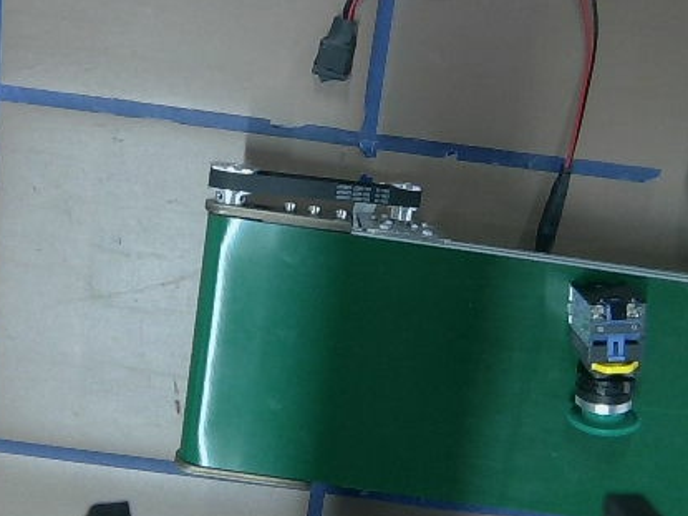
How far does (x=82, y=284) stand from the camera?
0.497 metres

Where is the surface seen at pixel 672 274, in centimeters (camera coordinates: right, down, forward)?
(18.4, 0.9, 44.3)

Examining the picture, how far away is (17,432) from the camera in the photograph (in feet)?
1.696

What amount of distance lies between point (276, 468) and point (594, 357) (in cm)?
18.7

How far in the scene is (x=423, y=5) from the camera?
469mm

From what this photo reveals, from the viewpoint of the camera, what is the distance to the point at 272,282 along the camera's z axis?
42.5 cm

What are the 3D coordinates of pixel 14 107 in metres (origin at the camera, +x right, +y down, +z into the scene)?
(-0.208, -0.095, 0.472)

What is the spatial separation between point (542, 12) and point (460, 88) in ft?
0.219

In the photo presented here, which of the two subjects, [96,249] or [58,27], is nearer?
[58,27]

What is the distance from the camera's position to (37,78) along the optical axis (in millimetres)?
469

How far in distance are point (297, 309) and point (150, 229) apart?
0.127 m

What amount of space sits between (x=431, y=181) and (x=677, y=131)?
0.156m

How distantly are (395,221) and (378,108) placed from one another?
79 mm

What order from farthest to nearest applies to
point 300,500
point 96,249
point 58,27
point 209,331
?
point 300,500, point 96,249, point 58,27, point 209,331

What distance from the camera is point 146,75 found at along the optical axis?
47.1 centimetres

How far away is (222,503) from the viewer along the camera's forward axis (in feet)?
1.752

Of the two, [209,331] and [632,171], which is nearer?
[209,331]

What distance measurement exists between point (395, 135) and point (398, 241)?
91mm

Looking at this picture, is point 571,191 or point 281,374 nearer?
point 281,374

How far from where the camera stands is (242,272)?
16.67 inches

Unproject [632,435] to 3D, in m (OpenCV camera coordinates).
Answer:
(0.164, 0.101, 0.451)

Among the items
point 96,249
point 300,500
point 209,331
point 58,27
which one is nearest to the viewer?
point 209,331

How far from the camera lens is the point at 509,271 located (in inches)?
16.88
